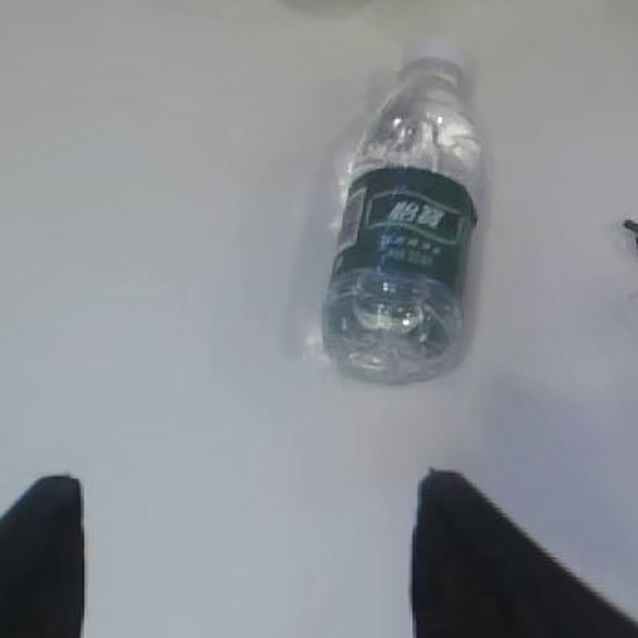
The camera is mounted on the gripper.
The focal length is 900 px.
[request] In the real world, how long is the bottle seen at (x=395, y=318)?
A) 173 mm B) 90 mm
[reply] A)
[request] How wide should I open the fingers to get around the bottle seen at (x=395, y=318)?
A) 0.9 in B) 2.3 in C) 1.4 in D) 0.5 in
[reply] B)
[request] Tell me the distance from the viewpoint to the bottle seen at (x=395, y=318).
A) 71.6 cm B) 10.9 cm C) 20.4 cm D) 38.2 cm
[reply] D)
